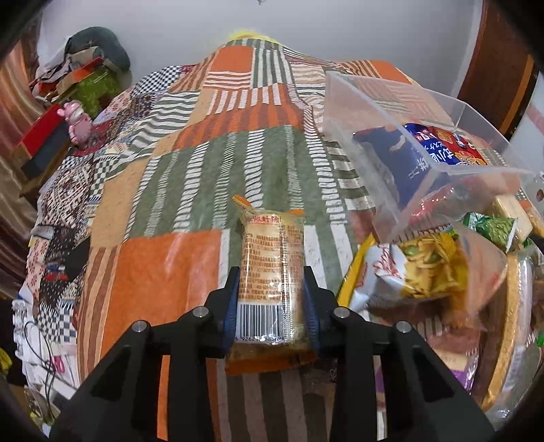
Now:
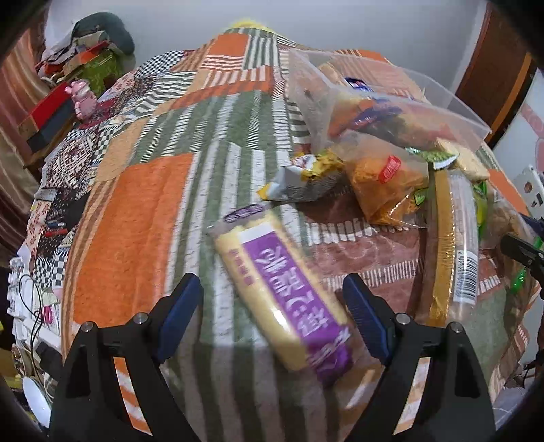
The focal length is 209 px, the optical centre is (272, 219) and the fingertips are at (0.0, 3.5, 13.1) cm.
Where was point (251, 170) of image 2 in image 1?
[306, 263]
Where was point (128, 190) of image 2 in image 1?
[135, 282]
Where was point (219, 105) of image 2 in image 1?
[240, 151]
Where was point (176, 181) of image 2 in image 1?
[203, 280]
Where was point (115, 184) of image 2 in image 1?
[117, 261]
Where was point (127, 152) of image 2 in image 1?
[125, 212]
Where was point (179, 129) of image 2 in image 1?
[190, 183]
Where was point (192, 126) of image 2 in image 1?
[209, 182]
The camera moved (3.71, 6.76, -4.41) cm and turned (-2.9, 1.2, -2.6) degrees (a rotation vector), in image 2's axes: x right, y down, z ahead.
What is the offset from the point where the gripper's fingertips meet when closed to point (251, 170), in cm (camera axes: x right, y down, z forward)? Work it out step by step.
Match in image 1: (306, 263)
Lens distortion: small
Without the rotation = (306, 263) rotated by (2.9, -1.2, 2.6) degrees = (299, 253)
Parallax in y = 253 - 170 = 83 px
Pixels from centre = 253 - 219 = 34 px
Depth = (focal length * move down - pixels from centre * move ahead) / parallax = (209 * 6.76 - 34 * (-4.41)) / 83 = (1412.84 - (-149.94)) / 83 = 1562.78 / 83 = 18.8 cm
Right of the camera = (x - centre x) * depth / focal length = (251 - 272) * 18.8 / 209 = -1.9 cm
Down from the camera = (y - centre y) * depth / focal length = (170 - 219) * 18.8 / 209 = -4.4 cm
From the fingertips = (right, down, depth) - fingertips = (-1.9, -4.4, 18.8) - (0.0, 3.5, 13.1) = (-1.9, -7.9, 5.7) cm
Between the fingers? no
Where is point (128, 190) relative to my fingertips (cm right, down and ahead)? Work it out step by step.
Match in image 1: (135, 282)
Lens distortion: too large to triangulate
Depth ≈ 18.1 cm
Right of the camera ≈ -15.2 cm
Down from the camera ≈ -3.1 cm
From the fingertips = (right, down, depth) - fingertips = (-15.2, -3.1, 18.1) - (0.0, 3.5, 13.1) = (-15.2, -6.6, 5.0) cm
Between the fingers? no
